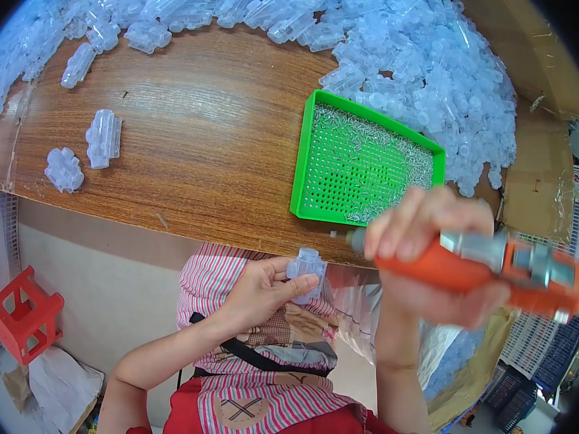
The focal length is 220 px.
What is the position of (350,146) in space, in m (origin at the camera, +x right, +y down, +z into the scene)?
(0.079, -0.091, 0.268)

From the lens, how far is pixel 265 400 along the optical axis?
182 mm

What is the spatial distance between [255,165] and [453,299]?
232mm

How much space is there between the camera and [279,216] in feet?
0.879

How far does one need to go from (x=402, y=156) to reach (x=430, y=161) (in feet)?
0.233

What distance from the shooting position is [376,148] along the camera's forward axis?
0.279 m

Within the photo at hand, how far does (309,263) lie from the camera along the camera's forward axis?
258 millimetres

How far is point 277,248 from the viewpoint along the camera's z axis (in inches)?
10.68

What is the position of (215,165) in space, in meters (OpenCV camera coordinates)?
(-0.084, -0.060, 0.238)

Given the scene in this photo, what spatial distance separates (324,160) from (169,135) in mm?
186

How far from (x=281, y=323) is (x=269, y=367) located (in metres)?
0.080

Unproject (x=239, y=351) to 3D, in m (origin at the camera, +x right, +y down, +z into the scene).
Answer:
(-0.078, 0.213, 0.298)

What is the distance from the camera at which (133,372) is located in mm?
183

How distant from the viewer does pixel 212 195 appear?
0.241 meters

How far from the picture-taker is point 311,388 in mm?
211

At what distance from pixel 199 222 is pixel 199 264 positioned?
13.8 centimetres

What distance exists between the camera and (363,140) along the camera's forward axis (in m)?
0.271
